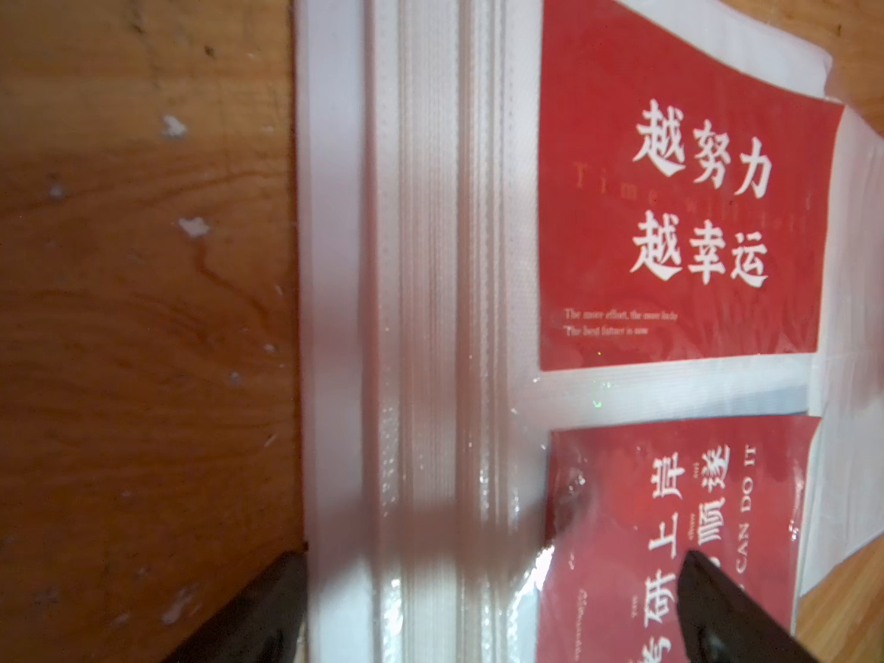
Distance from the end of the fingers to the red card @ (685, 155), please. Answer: About 5.0 in from the red card @ (685, 155).
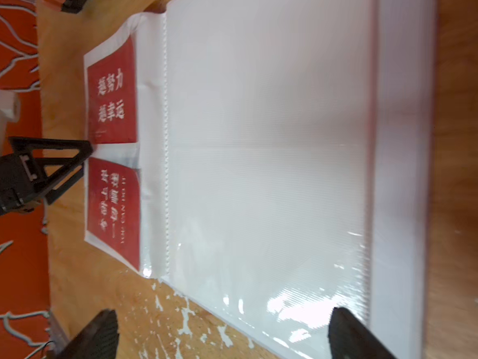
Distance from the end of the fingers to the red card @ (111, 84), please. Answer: About 13.0 in from the red card @ (111, 84).
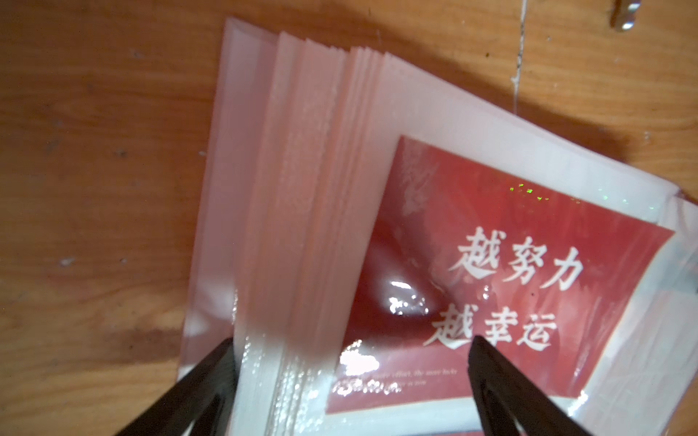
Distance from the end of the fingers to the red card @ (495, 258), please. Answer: About 2.7 in from the red card @ (495, 258).
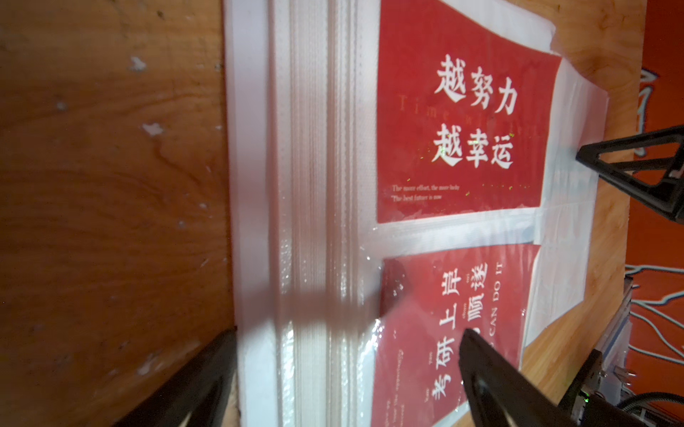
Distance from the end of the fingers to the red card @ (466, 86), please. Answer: About 5.0 in from the red card @ (466, 86).
